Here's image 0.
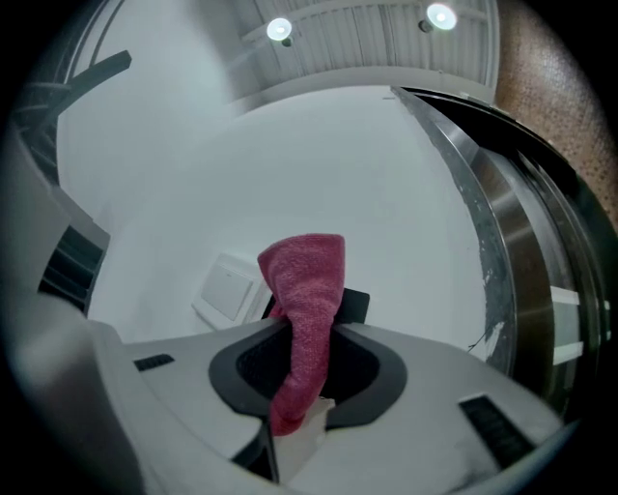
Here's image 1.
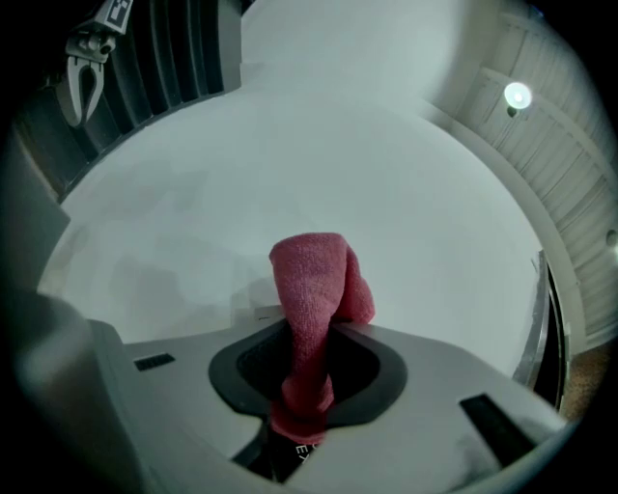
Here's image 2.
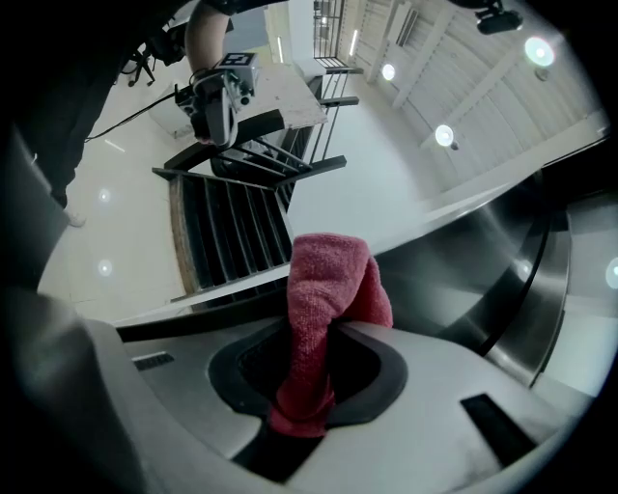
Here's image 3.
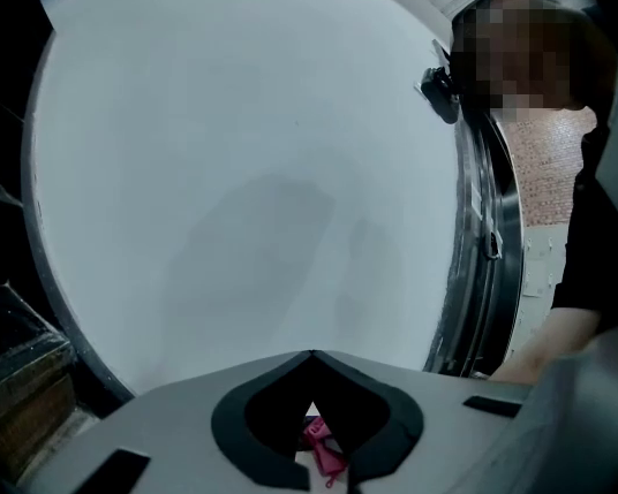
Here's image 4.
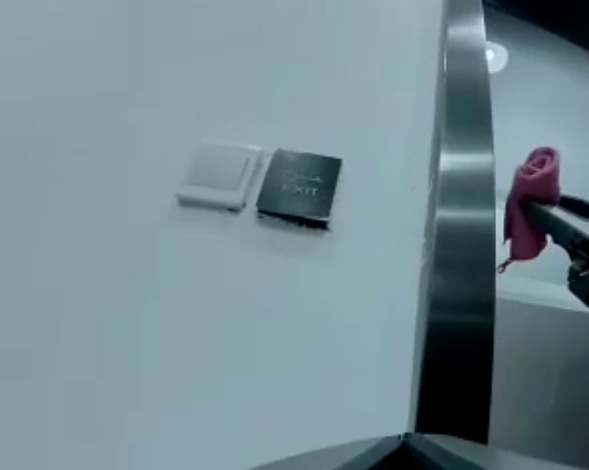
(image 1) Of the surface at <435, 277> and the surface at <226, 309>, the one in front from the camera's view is the surface at <226, 309>.
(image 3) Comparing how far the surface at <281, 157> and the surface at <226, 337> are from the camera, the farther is the surface at <281, 157>.
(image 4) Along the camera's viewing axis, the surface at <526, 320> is 40.8 cm out.
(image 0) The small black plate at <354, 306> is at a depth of 10.2 cm.
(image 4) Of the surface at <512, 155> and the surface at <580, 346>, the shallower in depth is the surface at <580, 346>.
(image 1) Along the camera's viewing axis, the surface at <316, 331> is 8.1 cm out.
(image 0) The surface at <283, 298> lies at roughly 9.2 cm from the camera.
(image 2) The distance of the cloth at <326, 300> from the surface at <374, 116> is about 560.5 cm.
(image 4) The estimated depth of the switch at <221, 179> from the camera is 37.7 cm.
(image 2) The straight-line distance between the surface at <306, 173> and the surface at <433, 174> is 414.4 cm.
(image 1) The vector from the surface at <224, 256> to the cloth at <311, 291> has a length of 9.6 cm.
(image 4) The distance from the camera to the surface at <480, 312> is 24.3 cm.
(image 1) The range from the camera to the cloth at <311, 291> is 8.9 cm.
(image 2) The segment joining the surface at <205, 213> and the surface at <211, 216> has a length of 5.9 cm.
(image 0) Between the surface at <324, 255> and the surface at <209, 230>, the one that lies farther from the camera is the surface at <209, 230>.
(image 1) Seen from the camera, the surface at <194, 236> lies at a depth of 13.8 cm.
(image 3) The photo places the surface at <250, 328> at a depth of 25.7 cm.
